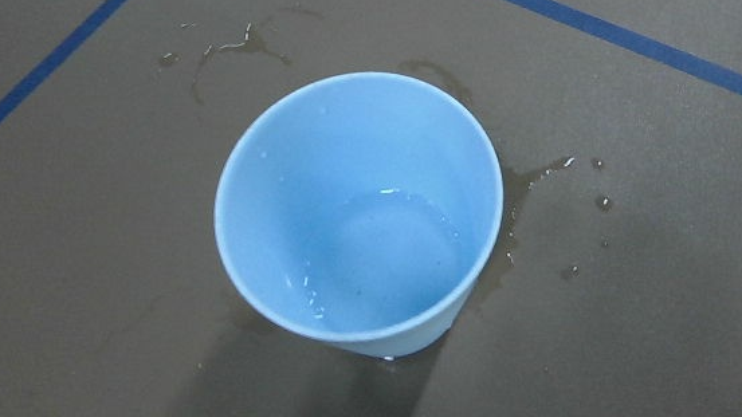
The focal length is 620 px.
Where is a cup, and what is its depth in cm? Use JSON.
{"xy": [358, 205], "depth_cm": 23.9}
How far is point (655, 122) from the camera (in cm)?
26.0
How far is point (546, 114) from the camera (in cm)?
26.6
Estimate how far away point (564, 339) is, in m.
0.222
